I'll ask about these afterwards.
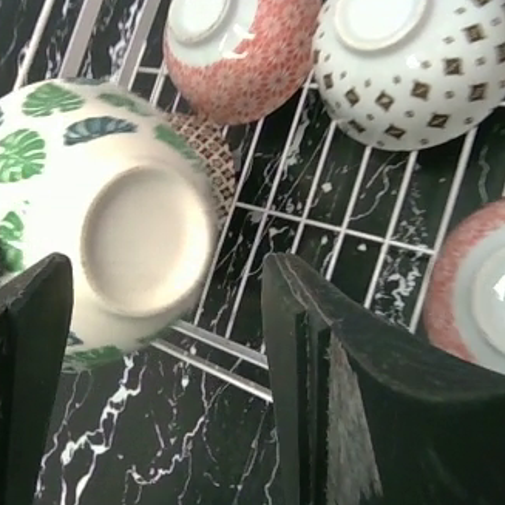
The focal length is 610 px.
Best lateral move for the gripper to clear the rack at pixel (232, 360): left.
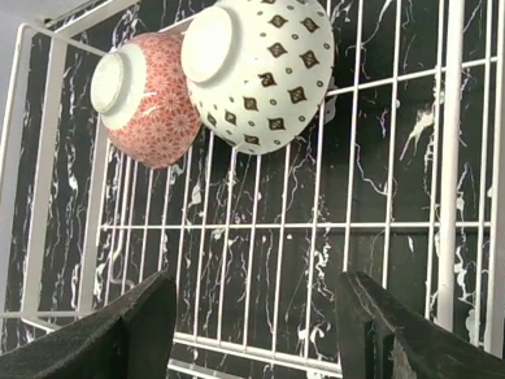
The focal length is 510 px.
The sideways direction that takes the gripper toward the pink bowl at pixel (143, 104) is left.
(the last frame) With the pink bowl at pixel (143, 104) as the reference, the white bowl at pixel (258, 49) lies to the right in the picture.
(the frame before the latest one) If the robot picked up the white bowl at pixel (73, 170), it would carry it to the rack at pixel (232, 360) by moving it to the right in the frame.
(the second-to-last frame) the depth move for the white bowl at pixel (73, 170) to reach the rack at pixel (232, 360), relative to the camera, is farther
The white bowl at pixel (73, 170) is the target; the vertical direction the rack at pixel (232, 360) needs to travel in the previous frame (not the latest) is up.
